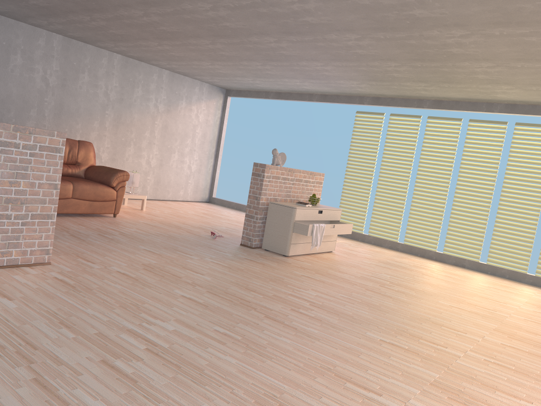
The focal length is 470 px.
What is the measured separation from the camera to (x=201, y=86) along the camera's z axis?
374 inches

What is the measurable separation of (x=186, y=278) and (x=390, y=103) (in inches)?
206

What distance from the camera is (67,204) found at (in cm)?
581

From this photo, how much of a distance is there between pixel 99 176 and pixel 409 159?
4778mm

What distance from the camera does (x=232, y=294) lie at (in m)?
3.76

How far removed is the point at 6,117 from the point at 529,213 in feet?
24.8

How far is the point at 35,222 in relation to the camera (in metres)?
3.59

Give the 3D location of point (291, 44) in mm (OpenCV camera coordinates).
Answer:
(242, -1836, 5435)

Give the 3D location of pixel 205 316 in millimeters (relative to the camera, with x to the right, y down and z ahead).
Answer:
(-437, 763, 3141)

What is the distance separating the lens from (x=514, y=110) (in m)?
6.69

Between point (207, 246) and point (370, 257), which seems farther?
point (370, 257)

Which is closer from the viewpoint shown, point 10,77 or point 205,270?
point 205,270

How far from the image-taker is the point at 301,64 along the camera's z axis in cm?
637

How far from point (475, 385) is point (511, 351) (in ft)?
3.09

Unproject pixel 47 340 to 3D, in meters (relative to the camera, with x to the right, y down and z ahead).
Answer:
(-1.15, 0.71, 2.42)

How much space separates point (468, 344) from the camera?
3.48m

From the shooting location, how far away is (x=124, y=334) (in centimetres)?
265

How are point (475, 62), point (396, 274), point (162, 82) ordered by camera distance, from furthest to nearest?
point (162, 82) > point (396, 274) > point (475, 62)

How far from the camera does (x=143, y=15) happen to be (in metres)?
5.20

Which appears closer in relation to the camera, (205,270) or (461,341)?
(461,341)

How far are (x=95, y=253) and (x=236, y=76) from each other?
486 cm

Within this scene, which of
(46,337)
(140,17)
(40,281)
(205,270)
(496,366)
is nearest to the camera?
(46,337)

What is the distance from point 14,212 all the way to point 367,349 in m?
2.70
